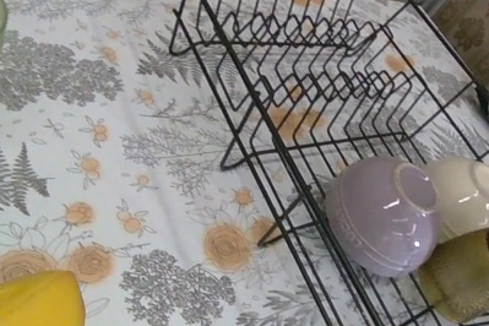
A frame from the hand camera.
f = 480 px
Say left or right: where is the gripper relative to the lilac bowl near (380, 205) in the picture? Left.
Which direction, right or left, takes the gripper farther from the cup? Left.
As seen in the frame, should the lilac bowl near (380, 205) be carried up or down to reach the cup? Down.
